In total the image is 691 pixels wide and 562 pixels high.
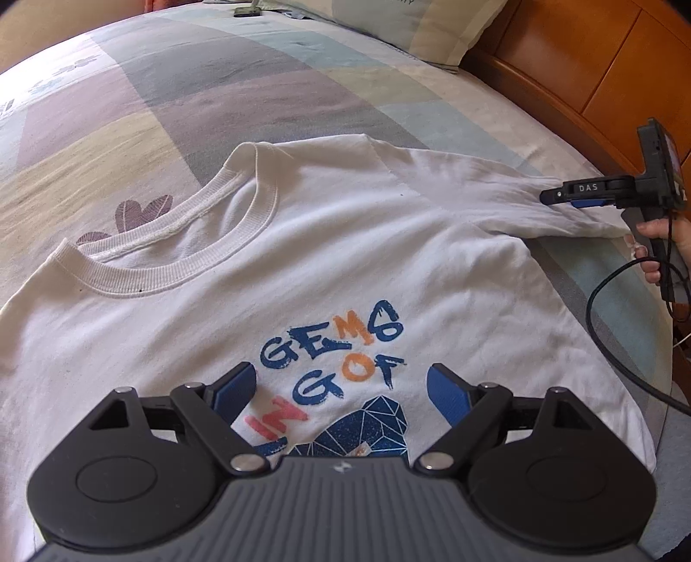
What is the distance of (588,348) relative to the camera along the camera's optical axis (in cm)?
22.0

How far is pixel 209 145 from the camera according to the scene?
0.246 metres

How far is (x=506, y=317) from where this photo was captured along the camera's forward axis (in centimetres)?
21.5

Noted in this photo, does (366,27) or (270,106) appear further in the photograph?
(366,27)

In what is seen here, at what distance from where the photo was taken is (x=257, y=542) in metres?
0.038

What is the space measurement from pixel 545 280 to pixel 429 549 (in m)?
0.261

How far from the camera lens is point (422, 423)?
0.163 meters

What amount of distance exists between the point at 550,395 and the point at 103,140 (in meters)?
0.383

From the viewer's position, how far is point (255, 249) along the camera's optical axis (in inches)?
7.70

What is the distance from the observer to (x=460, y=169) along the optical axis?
12.20 inches

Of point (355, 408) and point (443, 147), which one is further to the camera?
point (443, 147)

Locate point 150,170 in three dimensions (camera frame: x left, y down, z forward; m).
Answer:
(0.159, -0.100, 0.220)

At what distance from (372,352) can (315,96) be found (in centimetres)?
31.1

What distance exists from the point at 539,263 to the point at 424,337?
166mm

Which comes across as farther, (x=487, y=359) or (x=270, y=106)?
(x=270, y=106)

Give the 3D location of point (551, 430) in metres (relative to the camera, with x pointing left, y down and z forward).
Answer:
(-0.052, 0.034, 0.062)

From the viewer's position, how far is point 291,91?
0.331 metres
